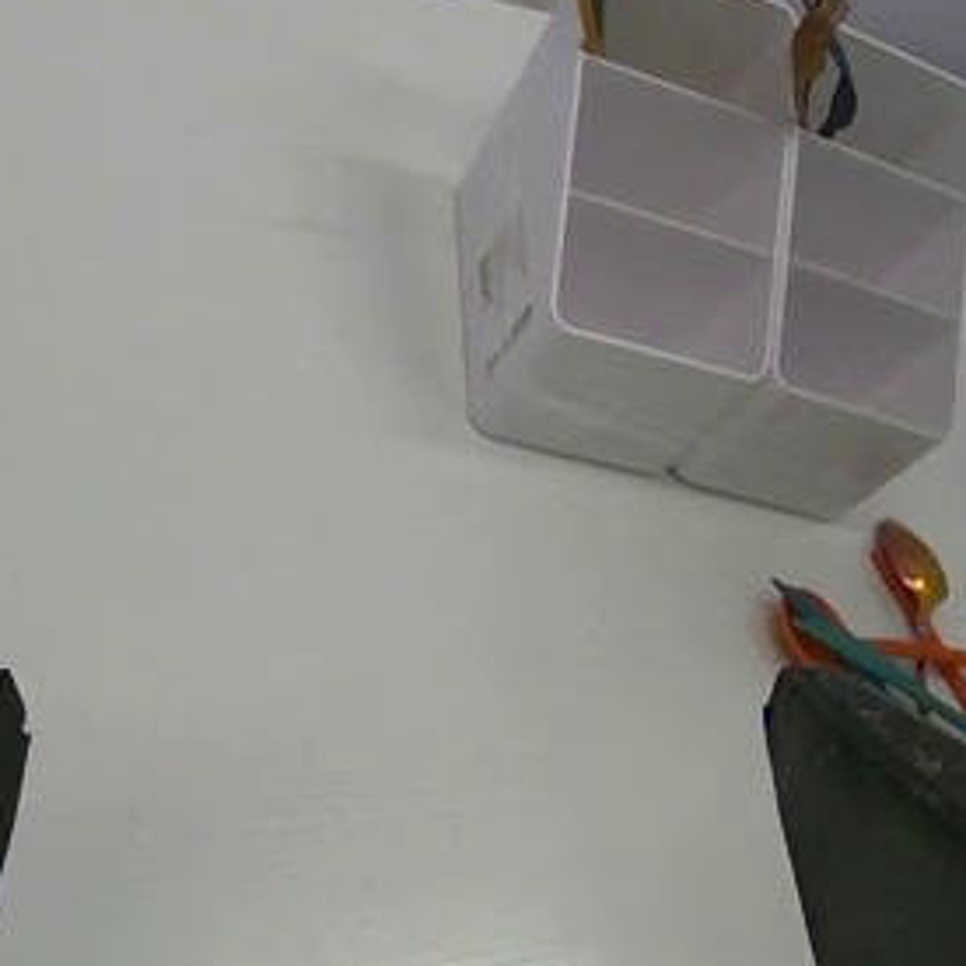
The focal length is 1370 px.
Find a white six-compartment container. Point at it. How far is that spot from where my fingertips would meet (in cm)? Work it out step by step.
Where the fingertips would meet: at (393, 683), depth ≈ 14.9 cm
White six-compartment container: at (712, 295), depth ≈ 53.2 cm
Ahead = object depth − fingertip depth = 53.2 − 14.9 = 38.3 cm
Right of the fingertips ≈ 10.9 cm
Down from the fingertips ≈ -10.9 cm
Straight-line distance = √(ahead² + right² + down²) = √(38.3² + 10.9² + (-10.9)²) = 41.3 cm
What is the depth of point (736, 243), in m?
0.52
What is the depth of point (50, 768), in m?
0.40
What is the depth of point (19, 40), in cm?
55.0
